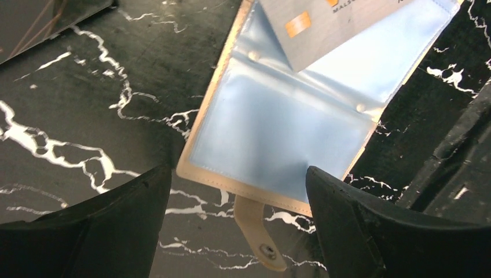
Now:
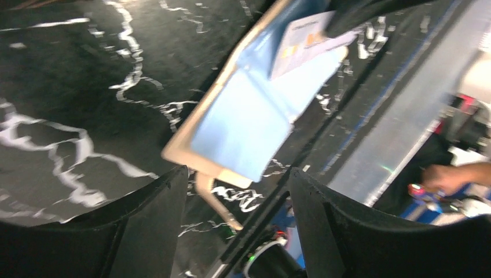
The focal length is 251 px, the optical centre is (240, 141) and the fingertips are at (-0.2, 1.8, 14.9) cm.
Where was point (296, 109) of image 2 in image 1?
[376, 99]
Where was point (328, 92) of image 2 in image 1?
[451, 61]
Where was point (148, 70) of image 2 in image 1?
[137, 85]
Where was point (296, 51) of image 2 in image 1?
[314, 20]
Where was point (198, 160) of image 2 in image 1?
[221, 179]
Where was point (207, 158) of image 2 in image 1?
[230, 175]
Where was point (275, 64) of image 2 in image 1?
[287, 48]
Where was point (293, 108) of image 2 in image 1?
[370, 98]
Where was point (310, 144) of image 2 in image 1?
[457, 153]
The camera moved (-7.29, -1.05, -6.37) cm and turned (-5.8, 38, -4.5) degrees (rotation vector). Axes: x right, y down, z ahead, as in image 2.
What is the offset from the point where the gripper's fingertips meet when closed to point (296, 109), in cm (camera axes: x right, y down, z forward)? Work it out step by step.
In image 1: (376, 99)
Lens distortion: small
With the camera's turn undone = (376, 99) rotated by (5.8, -38, 4.5) degrees = (202, 81)
Shift in x = 202 - 296 = -94 px
Pixels from centre = 202 - 240 = -38 px
Depth = (focal length * move right - pixels from centre * move ahead) / shift = (251 * (-7.29) - (-38) * (-6.37)) / (-94) = (-1829.79 - 242.06) / (-94) = -2071.85 / (-94) = 22.0 cm
Right of the camera = (x - centre x) * depth / focal length = (296 - 240) * 22.0 / 251 = 4.9 cm
Down from the camera = (y - centre y) * depth / focal length = (109 - 141) * 22.0 / 251 = -2.8 cm
From the fingertips = (right, down, depth) - fingertips = (4.9, -2.8, 22.0) - (-0.2, 1.8, 14.9) = (5.1, -4.6, 7.1) cm
Between the fingers? no
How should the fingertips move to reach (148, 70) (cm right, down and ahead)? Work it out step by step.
In image 1: (137, 85)
Lens distortion: small
With the camera's turn undone = (137, 85) rotated by (5.8, -38, 4.5) degrees = (-203, -33)
Shift in x = -203 - 148 = -351 px
Pixels from centre = -203 - 240 = -443 px
Depth = (focal length * move right - pixels from centre * move ahead) / shift = (251 * (-7.29) - (-443) * (-6.37)) / (-351) = (-1829.79 - 2821.91) / (-351) = -4651.7 / (-351) = 13.3 cm
Right of the camera = (x - centre x) * depth / focal length = (148 - 240) * 13.3 / 251 = -4.9 cm
Down from the camera = (y - centre y) * depth / focal length = (70 - 141) * 13.3 / 251 = -3.8 cm
From the fingertips = (right, down, depth) - fingertips = (-4.9, -3.8, 13.3) - (-0.2, 1.8, 14.9) = (-4.7, -5.6, -1.6) cm
Between the fingers? no
